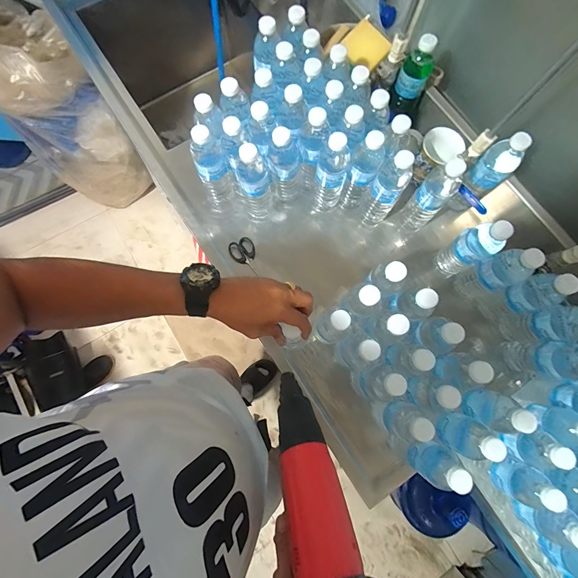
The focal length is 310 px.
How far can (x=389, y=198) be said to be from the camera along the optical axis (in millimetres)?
589

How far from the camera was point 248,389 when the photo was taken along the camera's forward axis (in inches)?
53.69

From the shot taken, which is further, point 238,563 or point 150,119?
point 150,119

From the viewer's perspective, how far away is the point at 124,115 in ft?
3.594

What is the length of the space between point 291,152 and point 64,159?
1.127m

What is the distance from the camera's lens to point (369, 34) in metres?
0.656

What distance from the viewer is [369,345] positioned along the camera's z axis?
18.01 inches

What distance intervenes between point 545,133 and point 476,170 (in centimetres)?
17.0

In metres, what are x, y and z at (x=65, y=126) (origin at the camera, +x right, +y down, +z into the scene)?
(-0.785, -0.571, 1.075)

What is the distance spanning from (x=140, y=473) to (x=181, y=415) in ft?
0.417

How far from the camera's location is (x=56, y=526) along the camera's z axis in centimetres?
18.4

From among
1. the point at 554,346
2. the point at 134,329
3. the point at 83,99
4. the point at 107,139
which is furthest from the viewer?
the point at 134,329

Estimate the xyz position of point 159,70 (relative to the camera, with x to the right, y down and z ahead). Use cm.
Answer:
(-50.7, -85.4, 119.8)

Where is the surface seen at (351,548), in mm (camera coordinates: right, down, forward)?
(66, 273, 322)

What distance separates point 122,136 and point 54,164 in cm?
30.5

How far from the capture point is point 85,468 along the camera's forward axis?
0.215 m

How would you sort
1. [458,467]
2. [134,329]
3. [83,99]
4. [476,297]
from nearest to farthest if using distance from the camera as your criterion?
1. [458,467]
2. [476,297]
3. [83,99]
4. [134,329]

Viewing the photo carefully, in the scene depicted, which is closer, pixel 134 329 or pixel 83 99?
pixel 83 99

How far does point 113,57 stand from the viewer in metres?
1.032

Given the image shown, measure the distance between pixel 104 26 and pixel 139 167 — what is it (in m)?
0.509

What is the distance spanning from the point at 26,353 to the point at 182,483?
1423 mm

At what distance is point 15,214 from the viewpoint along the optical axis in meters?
1.476

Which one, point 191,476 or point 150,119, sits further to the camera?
point 150,119
